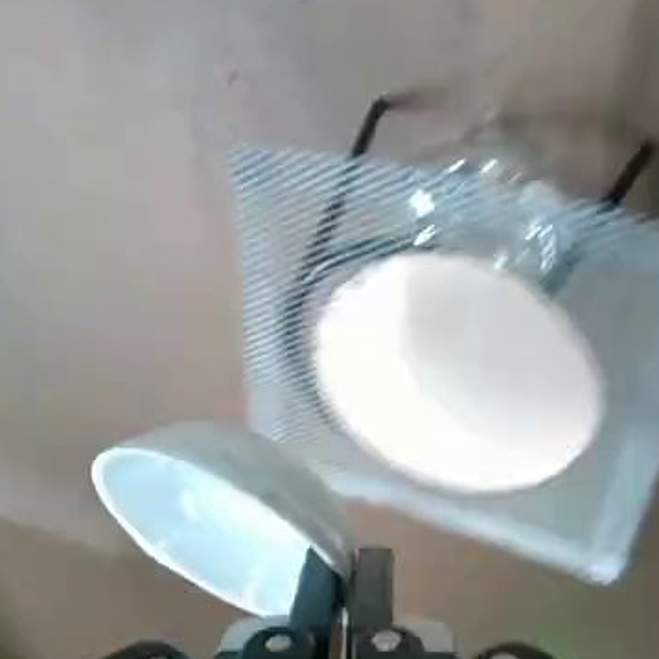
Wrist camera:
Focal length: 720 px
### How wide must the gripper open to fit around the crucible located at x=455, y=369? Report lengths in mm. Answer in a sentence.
The span of the crucible located at x=455, y=369 from edge to edge is 82 millimetres.

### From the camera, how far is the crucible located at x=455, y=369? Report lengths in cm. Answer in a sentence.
The distance between the lens and the crucible located at x=455, y=369 is 20.0 centimetres.

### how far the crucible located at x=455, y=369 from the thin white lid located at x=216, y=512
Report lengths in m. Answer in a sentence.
The 3D distance between the crucible located at x=455, y=369 and the thin white lid located at x=216, y=512 comes to 0.075 metres.

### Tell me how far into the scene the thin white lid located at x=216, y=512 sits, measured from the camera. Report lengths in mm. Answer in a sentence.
The z-distance from the camera to the thin white lid located at x=216, y=512 is 167 millimetres.

